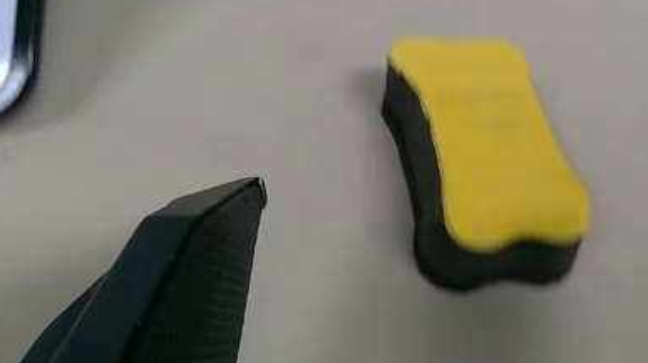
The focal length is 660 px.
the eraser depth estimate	14.9cm
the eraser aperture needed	3.7cm
